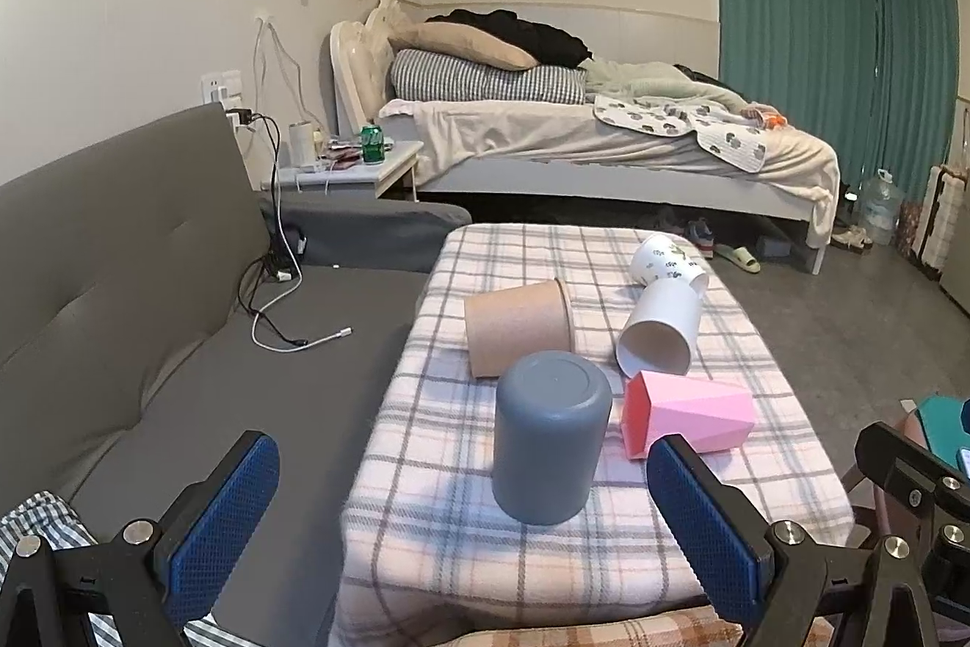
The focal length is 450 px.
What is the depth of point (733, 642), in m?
0.157
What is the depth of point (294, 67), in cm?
131.7
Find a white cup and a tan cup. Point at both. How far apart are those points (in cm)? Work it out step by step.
White cup: pixel (659, 258), depth ~ 49.7 cm
Tan cup: pixel (508, 324), depth ~ 37.1 cm
Gap across the image ~ 20.9 cm
Depth gap = 49.7 - 37.1 = 12.6 cm
Straight-line distance = sqrt(gap across the image**2 + depth gap**2) = sqrt(20.9**2 + 12.6**2) = 24.4 cm
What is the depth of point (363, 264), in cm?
106.8
